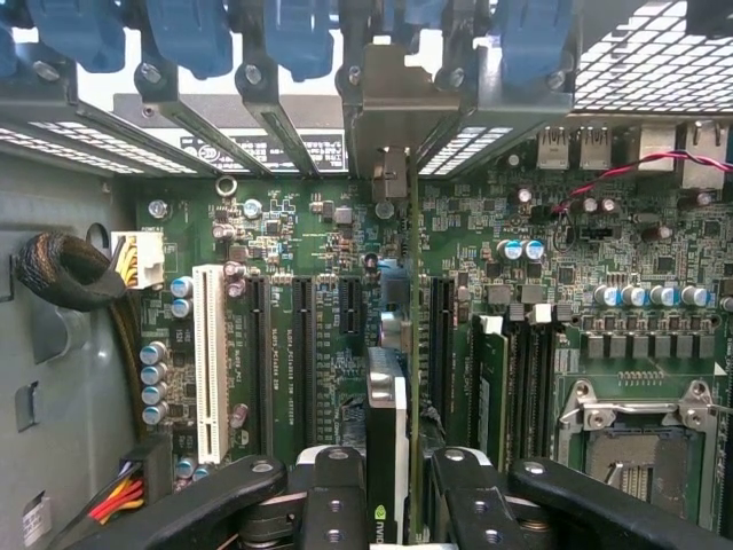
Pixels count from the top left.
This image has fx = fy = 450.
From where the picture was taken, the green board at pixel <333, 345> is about 21 cm away.
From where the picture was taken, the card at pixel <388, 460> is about 13 cm away.
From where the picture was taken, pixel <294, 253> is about 20 cm away.
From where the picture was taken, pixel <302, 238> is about 20 cm away.
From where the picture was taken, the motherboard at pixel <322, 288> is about 20 cm away.
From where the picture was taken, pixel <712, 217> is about 20 cm away.
